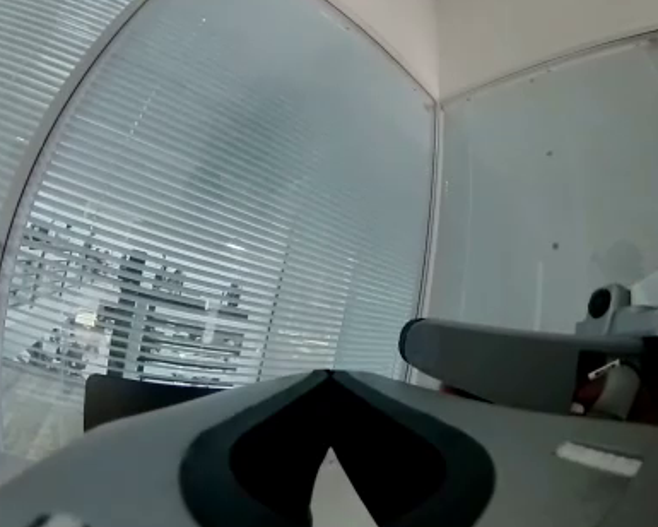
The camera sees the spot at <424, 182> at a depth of 0.99 m.
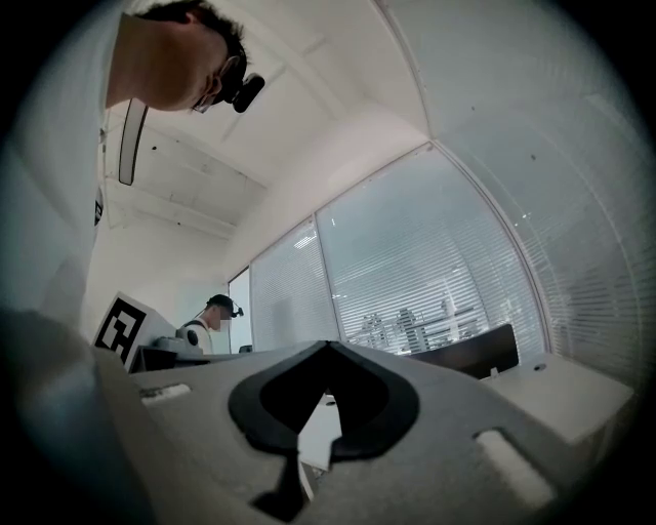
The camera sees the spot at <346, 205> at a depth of 1.22 m.
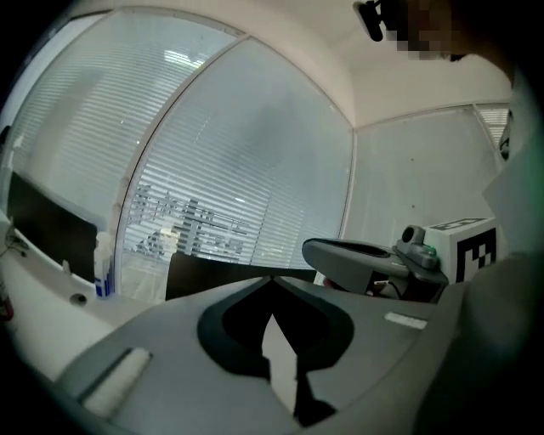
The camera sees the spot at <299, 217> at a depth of 0.66 m.
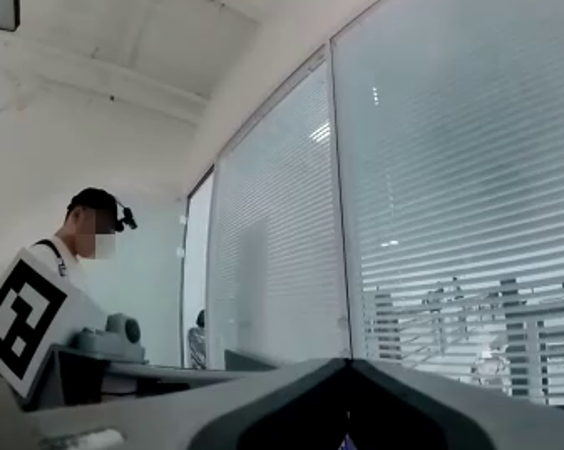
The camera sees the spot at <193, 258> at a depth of 2.15 m.
